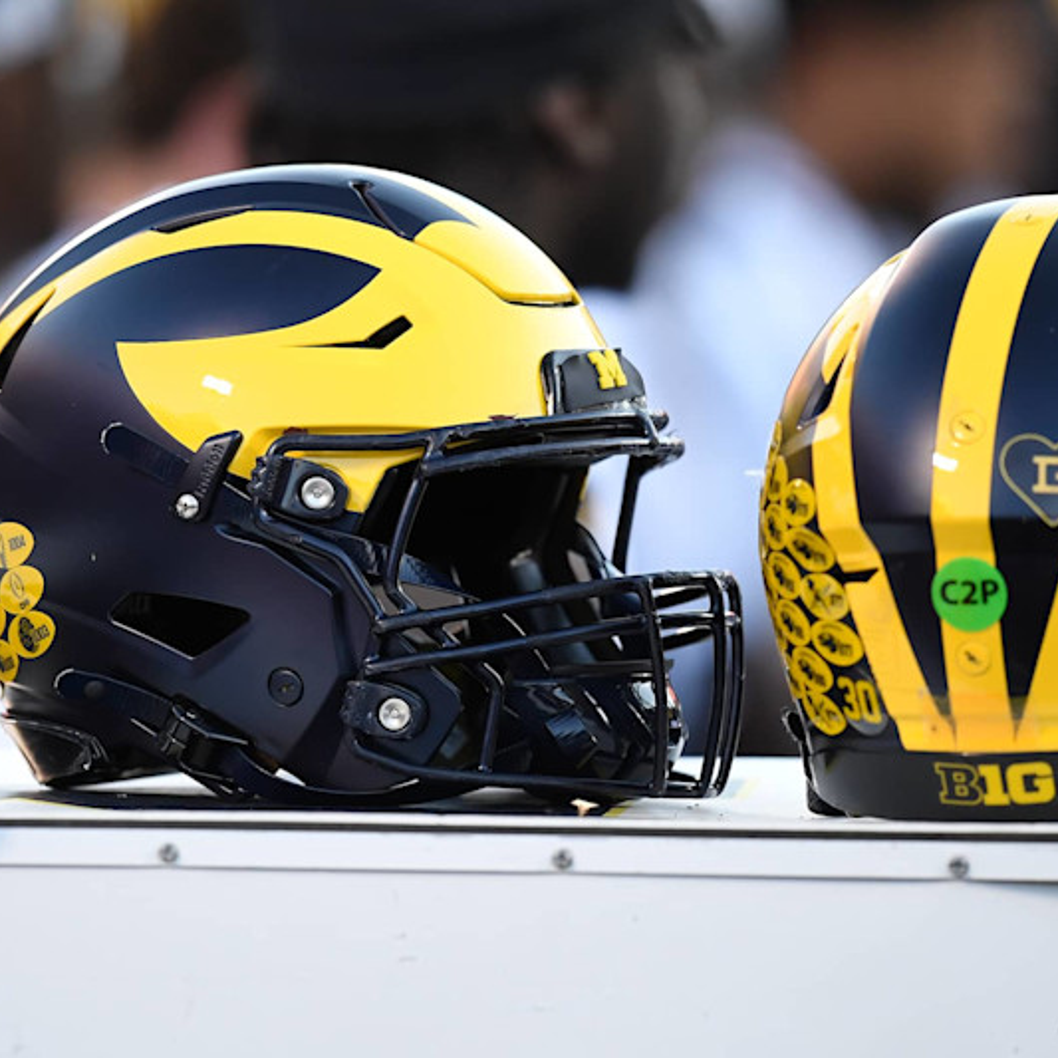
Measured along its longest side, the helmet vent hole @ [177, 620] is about 58 mm.
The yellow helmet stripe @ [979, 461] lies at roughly 1117 mm from the camera.
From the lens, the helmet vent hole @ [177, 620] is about 1228 mm away.
